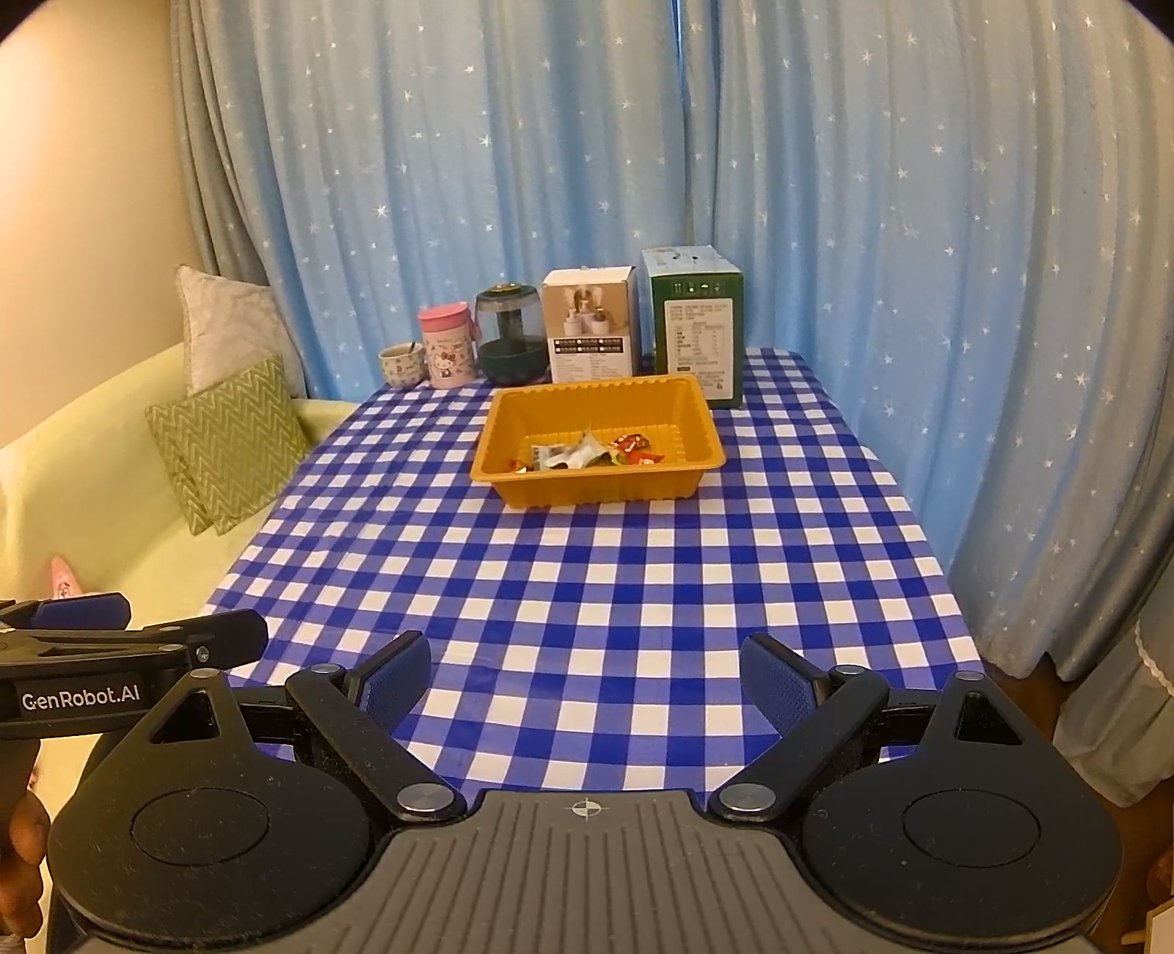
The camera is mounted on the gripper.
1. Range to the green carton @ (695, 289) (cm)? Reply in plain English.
Measured from the camera, the green carton @ (695, 289) is 68.6 centimetres away.
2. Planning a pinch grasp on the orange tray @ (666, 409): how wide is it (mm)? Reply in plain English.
In reality, the orange tray @ (666, 409) is 274 millimetres wide.
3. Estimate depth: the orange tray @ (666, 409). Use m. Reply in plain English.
The distance from the camera to the orange tray @ (666, 409) is 0.731 metres.
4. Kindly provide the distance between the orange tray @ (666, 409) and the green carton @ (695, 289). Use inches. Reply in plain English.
Taking depth into account, the orange tray @ (666, 409) and the green carton @ (695, 289) are 6.7 inches apart.
